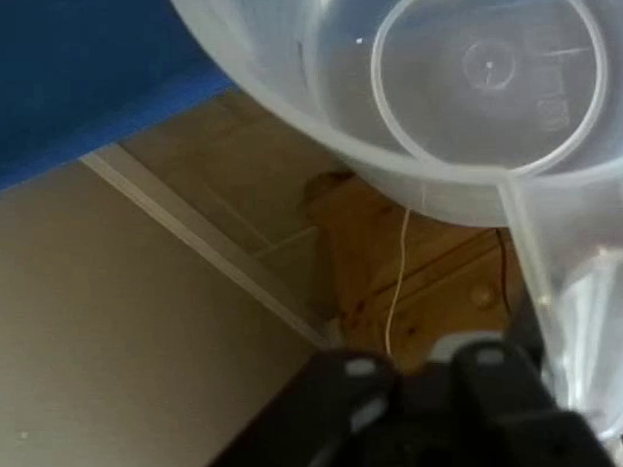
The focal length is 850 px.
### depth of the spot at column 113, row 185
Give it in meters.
1.498 meters.

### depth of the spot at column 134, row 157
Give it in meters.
1.661 meters.

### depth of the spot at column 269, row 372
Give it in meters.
1.653 meters.

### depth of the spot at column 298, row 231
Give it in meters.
1.926 meters.

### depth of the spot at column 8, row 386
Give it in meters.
1.101 meters.

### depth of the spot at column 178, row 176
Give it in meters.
1.764 meters.

